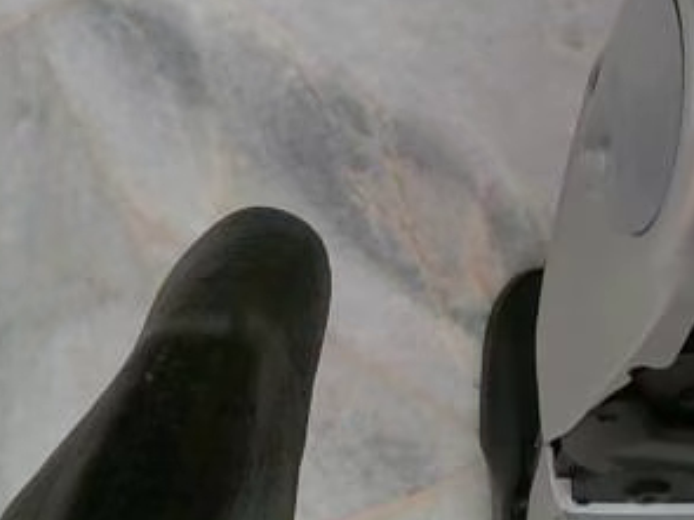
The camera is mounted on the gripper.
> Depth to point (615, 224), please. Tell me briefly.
It's roughly 22.7 centimetres from the lens.
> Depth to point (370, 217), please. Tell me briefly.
It's about 53.3 centimetres away.
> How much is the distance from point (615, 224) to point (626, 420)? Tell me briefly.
It's about 6.5 centimetres.
